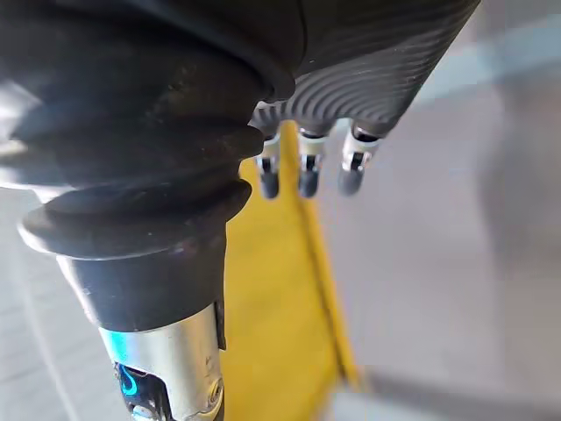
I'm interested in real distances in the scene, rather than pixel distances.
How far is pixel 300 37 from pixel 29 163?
0.202ft

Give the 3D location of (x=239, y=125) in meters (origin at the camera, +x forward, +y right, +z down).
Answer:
(0.064, -0.009, -0.023)

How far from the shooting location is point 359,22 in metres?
0.064

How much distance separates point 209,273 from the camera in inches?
2.76

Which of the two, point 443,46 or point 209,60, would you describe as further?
point 443,46

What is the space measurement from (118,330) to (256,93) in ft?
0.221

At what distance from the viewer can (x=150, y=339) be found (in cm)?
6.8

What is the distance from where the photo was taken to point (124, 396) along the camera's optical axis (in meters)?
0.073

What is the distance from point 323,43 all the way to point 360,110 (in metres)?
0.036

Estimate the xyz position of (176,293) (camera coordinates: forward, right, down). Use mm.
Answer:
(65, -24, 17)

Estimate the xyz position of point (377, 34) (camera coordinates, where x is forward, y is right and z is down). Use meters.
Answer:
(0.066, 0.025, -0.047)

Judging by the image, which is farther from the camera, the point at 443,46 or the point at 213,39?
the point at 443,46

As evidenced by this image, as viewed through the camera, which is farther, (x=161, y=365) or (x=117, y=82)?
(x=161, y=365)

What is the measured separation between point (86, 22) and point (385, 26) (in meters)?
0.064

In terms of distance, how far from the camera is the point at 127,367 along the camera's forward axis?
6.9 cm

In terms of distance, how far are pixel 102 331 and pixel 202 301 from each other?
25mm

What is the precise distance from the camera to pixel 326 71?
77 millimetres

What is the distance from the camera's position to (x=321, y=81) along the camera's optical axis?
81 millimetres

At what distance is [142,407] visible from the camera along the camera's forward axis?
0.073m

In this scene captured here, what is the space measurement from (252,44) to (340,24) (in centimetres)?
2.6

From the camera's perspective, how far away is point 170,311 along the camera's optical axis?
0.066m
